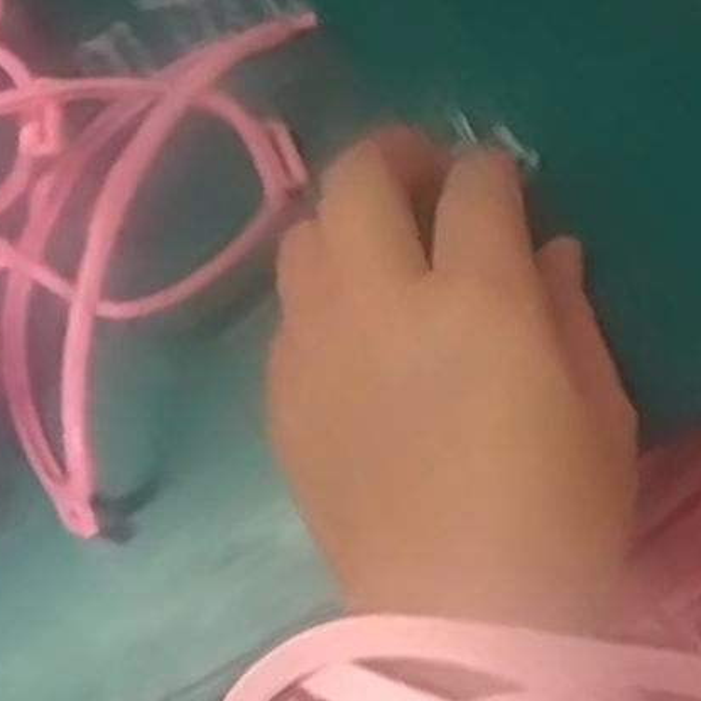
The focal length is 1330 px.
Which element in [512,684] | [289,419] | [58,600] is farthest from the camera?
[58,600]

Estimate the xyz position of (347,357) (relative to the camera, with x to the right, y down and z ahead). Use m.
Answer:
(0.000, 0.001, 0.286)

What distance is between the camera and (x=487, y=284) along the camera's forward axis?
0.903ft

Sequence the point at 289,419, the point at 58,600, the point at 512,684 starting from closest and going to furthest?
1. the point at 512,684
2. the point at 289,419
3. the point at 58,600

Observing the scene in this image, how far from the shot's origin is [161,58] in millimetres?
368

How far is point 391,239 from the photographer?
290 mm

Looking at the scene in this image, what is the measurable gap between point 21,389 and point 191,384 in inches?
1.73

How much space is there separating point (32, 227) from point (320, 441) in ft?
0.32

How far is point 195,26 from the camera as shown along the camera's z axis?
368mm

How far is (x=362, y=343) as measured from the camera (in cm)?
28.4

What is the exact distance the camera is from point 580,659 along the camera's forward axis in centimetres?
26.5

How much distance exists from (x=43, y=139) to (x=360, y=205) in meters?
0.09

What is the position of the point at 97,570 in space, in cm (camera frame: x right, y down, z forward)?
(-6.3, 5.5, 34.6)

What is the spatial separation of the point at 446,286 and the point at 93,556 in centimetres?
12.8

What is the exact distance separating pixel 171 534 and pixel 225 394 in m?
0.04

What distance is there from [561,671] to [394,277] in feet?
0.29

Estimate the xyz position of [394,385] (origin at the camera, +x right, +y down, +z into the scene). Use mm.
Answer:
(9, 7, 278)

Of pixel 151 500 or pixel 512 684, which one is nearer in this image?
pixel 512 684

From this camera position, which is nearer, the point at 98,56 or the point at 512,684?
the point at 512,684

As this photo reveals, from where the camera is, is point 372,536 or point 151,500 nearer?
point 372,536

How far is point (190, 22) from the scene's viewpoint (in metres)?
0.37

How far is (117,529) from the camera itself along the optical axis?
0.35 m

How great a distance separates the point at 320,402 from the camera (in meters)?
0.29
